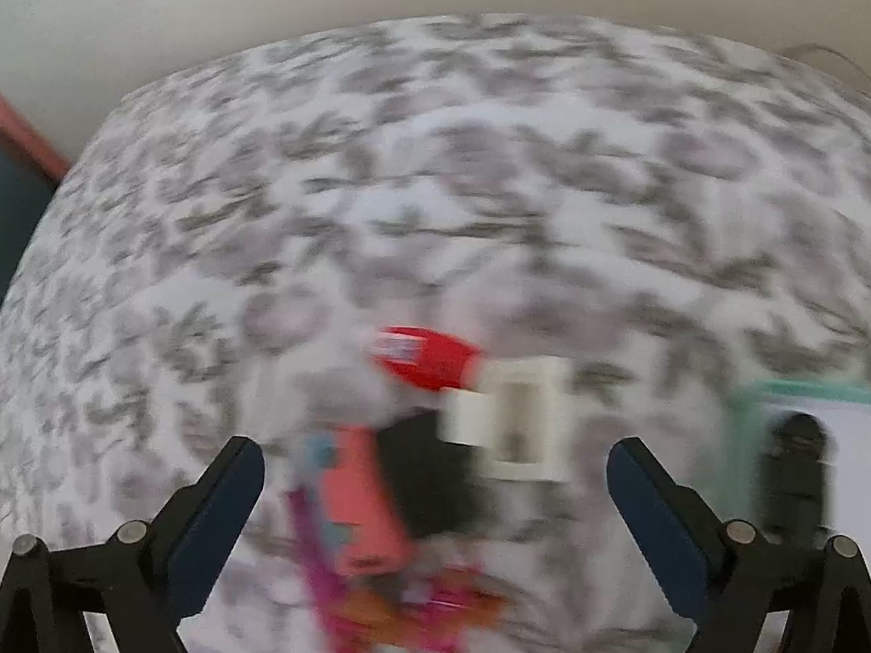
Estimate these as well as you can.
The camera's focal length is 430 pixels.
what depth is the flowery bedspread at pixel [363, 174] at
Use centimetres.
Approximately 28 centimetres.
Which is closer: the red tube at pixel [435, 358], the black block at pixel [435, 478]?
The black block is closer.
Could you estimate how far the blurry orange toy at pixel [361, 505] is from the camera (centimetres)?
It's roughly 18 centimetres from the lens.
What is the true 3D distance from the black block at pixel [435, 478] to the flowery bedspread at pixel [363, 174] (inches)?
Approximately 8 inches.
